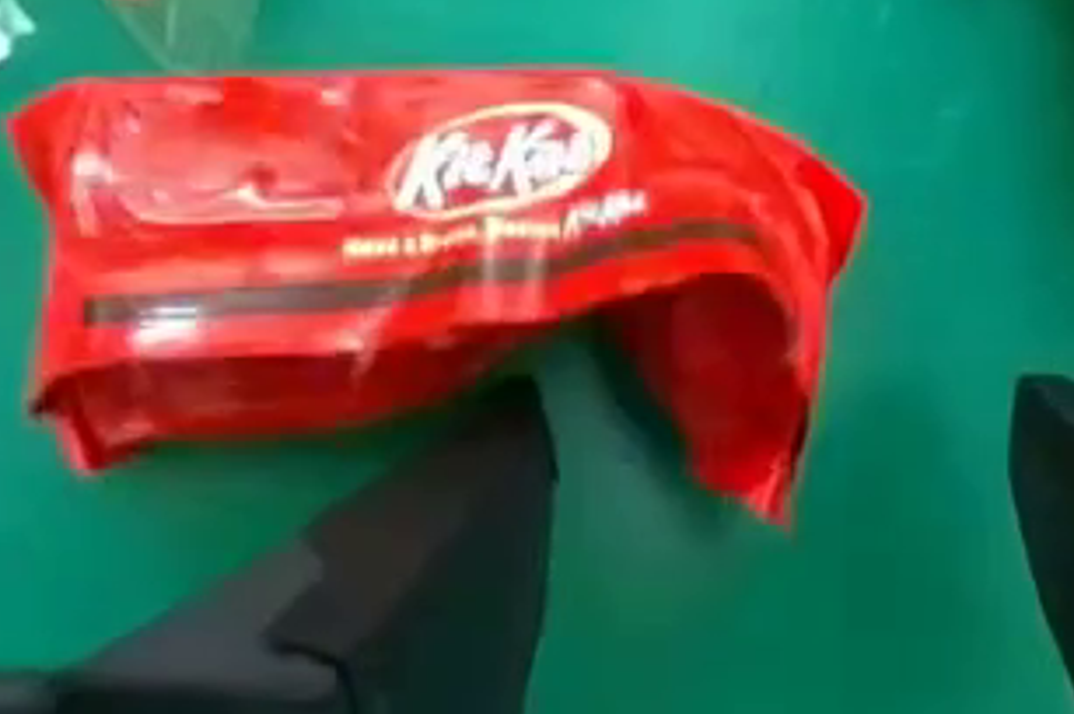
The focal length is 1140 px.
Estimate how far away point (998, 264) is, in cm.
12.5
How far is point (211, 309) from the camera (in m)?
0.087
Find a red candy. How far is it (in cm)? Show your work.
Position in the image: (334, 229)
Edges: (55, 248), (826, 306)
Apparent size = sqrt((826 - 55)**2 + (306 - 248)**2) = 773 px
True size ~ 6.3 cm
Depth = focal length * true size / apparent size = 1140 * 6.3 / 773 = 9.3 cm
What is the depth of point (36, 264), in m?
0.107
